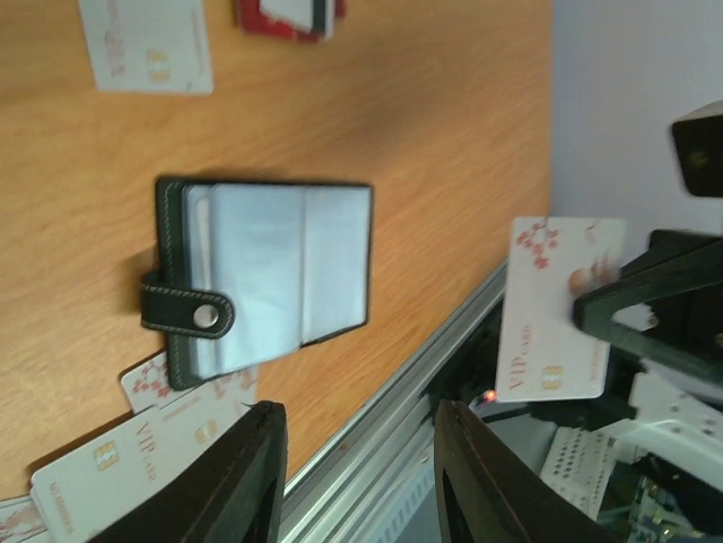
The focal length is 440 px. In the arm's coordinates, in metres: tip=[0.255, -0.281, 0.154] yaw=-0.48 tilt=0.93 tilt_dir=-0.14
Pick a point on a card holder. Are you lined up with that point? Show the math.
Card holder: pixel (262, 277)
Where the gripper would land, going straight down: (89, 306)
Offset right in the picture ≈ 0.079 m
Offset up in the picture ≈ 0.003 m
Picture right, in the arm's axes = (cos(yaw), sin(yaw)) = (cos(-0.48), sin(-0.48)) = (0.887, -0.462)
Picture up, in the arm's axes = (-sin(yaw), cos(yaw)) = (0.462, 0.887)
Move = offset right × picture right + offset up × picture up = 0.079 × (0.887, -0.462) + 0.003 × (0.462, 0.887) = (0.071, -0.034) m
New position = tip + move = (0.255, -0.281) + (0.071, -0.034) = (0.326, -0.315) m
Distance to move = √(0.071² + (-0.034)²) = 0.079 m
Lined up (within 0.02 m)? 0.079 ≥ 0.02, so no
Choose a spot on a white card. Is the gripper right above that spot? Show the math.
White card: pixel (563, 257)
Where the gripper would land, going straight down: (89, 306)
Offset right in the picture ≈ 0.136 m
Offset up in the picture ≈ 0.021 m
Picture right, in the arm's axes = (cos(yaw), sin(yaw)) = (cos(-0.48), sin(-0.48)) = (0.887, -0.462)
Picture up, in the arm's axes = (-sin(yaw), cos(yaw)) = (0.462, 0.887)
Move = offset right × picture right + offset up × picture up = 0.136 × (0.887, -0.462) + 0.021 × (0.462, 0.887) = (0.130, -0.044) m
New position = tip + move = (0.255, -0.281) + (0.130, -0.044) = (0.385, -0.325) m
Distance to move = √(0.130² + (-0.044)²) = 0.137 m
Lined up (within 0.02 m)? 0.137 ≥ 0.02, so no
